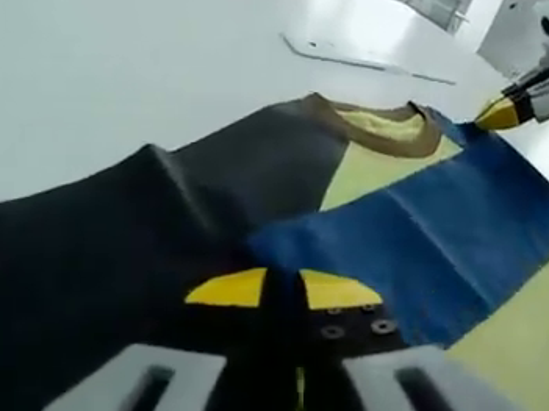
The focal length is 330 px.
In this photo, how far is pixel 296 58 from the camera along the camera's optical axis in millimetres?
290

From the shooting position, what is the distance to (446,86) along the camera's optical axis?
0.394 metres

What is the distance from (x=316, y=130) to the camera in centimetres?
20.7

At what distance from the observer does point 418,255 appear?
0.161 meters

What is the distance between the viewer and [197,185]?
150 mm

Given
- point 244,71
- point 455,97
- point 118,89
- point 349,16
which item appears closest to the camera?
point 118,89

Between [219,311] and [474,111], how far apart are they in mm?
417

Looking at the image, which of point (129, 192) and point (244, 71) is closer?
point (129, 192)

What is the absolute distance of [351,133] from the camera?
0.218m

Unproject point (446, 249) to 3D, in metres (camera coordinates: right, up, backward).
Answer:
(0.097, -0.029, -0.169)

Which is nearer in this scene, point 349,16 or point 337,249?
point 337,249

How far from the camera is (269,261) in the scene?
0.133m

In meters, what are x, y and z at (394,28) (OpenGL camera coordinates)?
(0.240, 0.336, -0.545)

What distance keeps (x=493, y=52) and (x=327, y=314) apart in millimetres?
5532

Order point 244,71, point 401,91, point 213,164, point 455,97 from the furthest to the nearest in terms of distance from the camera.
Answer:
point 455,97
point 401,91
point 244,71
point 213,164

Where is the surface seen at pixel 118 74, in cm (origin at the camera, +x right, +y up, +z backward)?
(-10.8, 8.4, -19.3)

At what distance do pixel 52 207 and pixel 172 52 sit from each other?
16.9 centimetres

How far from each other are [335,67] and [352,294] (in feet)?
0.870

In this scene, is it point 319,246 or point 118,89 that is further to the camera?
point 118,89

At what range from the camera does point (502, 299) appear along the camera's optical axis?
0.154 metres

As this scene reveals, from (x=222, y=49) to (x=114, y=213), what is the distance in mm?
193

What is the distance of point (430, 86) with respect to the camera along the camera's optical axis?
1.201 feet

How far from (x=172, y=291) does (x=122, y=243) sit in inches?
1.09
